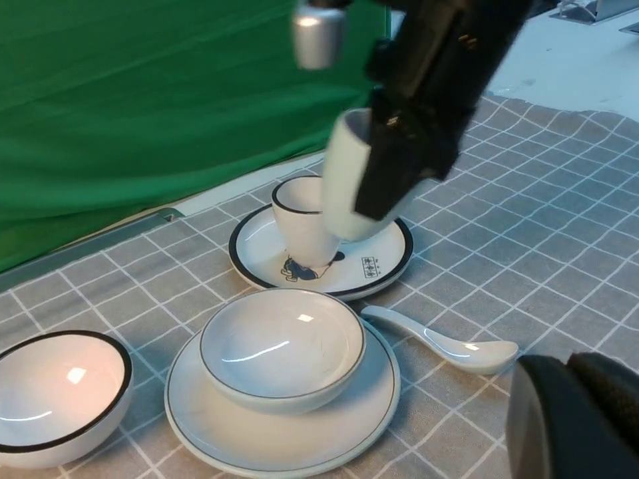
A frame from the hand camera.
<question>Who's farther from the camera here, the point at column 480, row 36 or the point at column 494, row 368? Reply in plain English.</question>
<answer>Between the point at column 480, row 36 and the point at column 494, row 368, the object deeper in the scene is the point at column 494, row 368.</answer>
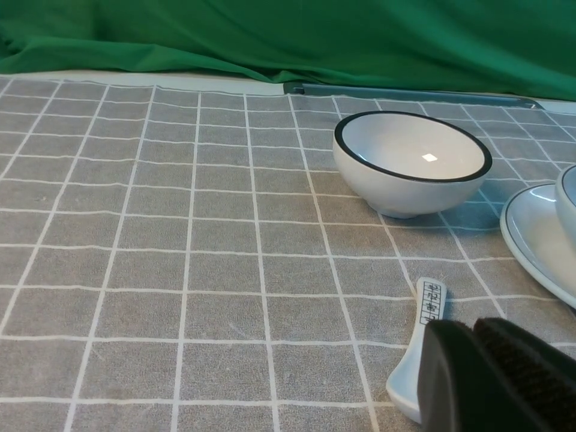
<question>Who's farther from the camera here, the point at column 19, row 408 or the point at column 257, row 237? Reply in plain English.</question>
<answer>Between the point at column 19, row 408 and the point at column 257, row 237, the object deeper in the scene is the point at column 257, row 237.</answer>
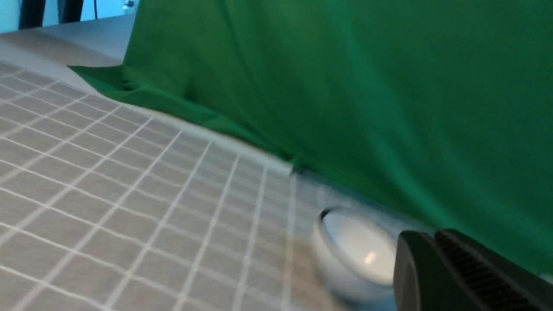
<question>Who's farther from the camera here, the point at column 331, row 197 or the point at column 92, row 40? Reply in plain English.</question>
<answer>Between the point at column 331, row 197 and the point at column 92, row 40, the object deeper in the scene is the point at column 92, row 40.</answer>
